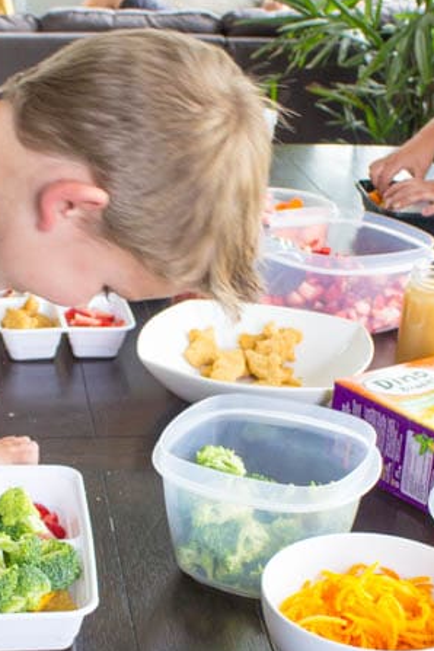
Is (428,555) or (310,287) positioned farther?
(310,287)

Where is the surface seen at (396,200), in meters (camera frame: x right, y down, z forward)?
(0.33, -0.23, 2.19)

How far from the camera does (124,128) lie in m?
1.09

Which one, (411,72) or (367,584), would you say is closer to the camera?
(367,584)

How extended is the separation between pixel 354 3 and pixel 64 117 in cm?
284

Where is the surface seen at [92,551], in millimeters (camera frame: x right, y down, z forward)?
(-116, 210, 1105)

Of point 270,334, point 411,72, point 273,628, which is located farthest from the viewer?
point 411,72

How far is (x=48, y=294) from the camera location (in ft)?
3.86

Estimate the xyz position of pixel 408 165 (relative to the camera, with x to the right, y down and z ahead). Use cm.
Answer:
(40, -33, 249)

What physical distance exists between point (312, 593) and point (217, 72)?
0.49m

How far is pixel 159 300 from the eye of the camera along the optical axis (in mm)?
1950

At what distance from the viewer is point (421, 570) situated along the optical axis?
107cm

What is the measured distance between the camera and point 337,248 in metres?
2.00

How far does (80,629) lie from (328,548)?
0.24 m

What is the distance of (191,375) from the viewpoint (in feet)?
4.90

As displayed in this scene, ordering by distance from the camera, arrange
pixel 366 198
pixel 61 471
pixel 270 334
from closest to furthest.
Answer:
1. pixel 61 471
2. pixel 270 334
3. pixel 366 198

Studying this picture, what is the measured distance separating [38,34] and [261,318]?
3782 millimetres

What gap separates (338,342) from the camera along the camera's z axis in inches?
63.9

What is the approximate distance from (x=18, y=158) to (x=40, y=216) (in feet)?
0.19

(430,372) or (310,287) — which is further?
(310,287)

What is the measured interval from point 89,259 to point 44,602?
1.05 ft

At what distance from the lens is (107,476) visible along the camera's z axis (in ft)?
4.41

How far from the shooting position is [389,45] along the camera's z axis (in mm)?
3621
